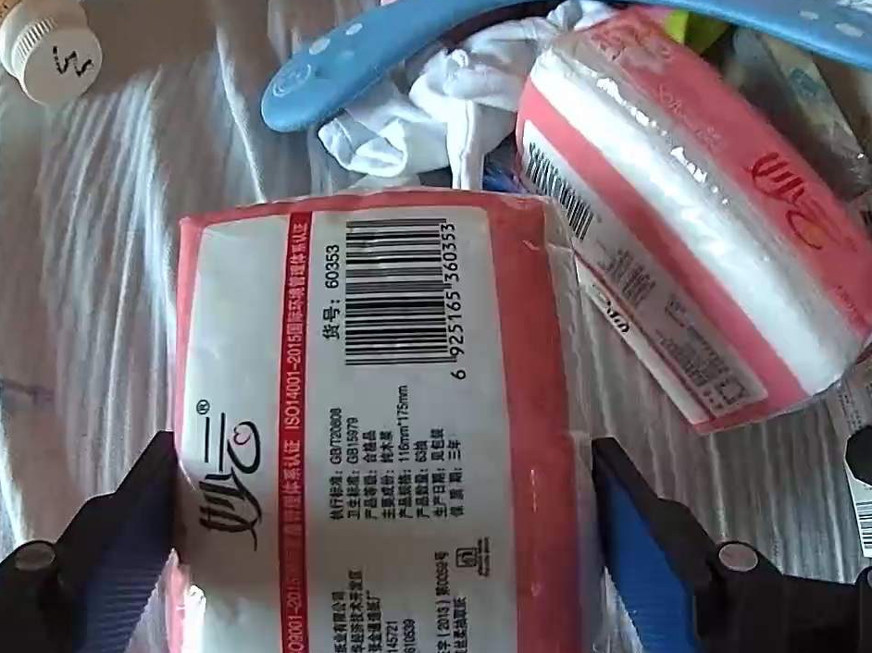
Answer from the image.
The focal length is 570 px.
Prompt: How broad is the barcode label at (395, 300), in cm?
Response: 2.1

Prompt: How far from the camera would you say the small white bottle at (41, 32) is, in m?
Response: 0.205

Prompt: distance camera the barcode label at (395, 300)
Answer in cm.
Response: 10.7

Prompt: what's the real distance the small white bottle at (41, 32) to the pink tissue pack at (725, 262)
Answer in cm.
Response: 27.3

